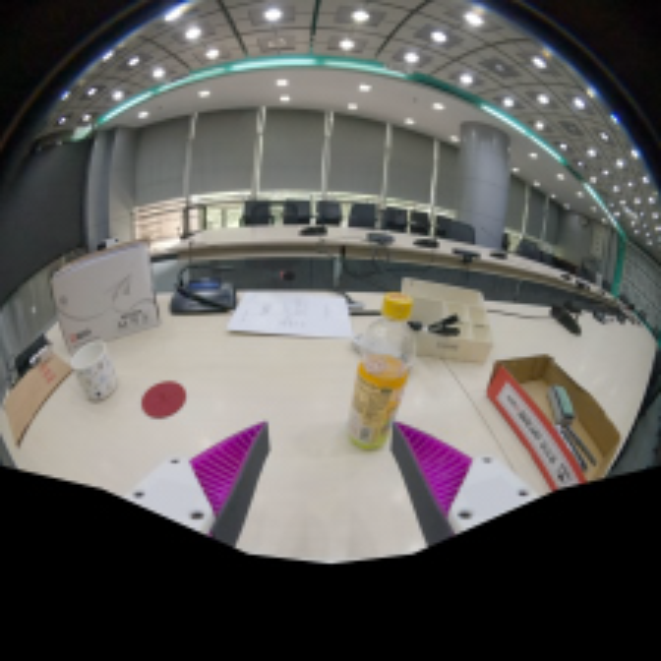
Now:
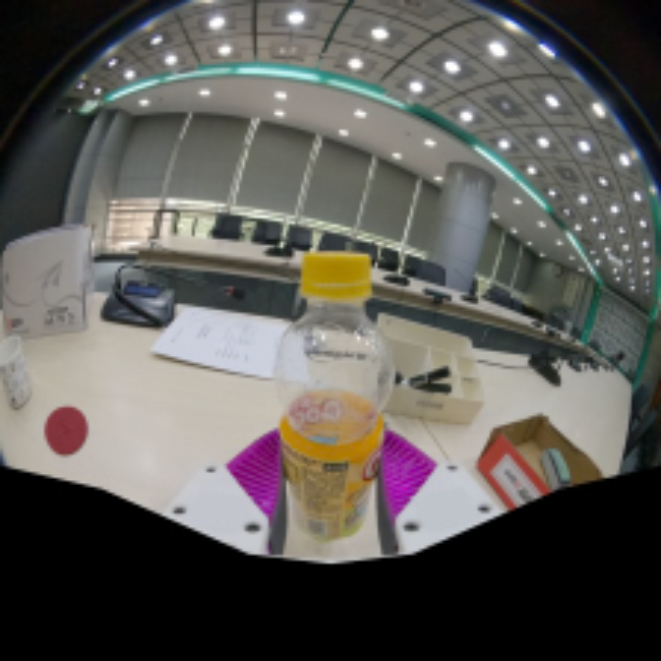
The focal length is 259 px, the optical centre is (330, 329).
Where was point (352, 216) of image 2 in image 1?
[377, 185]
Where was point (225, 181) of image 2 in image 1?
[245, 170]
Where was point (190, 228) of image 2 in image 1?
[219, 220]
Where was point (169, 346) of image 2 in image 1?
[241, 324]
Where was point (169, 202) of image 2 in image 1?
[193, 198]
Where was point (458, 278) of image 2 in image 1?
[487, 236]
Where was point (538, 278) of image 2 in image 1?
[567, 230]
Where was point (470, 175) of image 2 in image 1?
[484, 133]
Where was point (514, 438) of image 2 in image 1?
[520, 373]
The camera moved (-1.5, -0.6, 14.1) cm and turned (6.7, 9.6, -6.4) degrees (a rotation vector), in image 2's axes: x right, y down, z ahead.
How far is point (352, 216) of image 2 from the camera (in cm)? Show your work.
Same point in image 1: (377, 185)
Lens distortion: too large to triangulate
Depth ≈ 527.9 cm
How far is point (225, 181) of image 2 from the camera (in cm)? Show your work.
Same point in image 1: (245, 170)
Lens distortion: too large to triangulate
Depth ≈ 396.7 cm
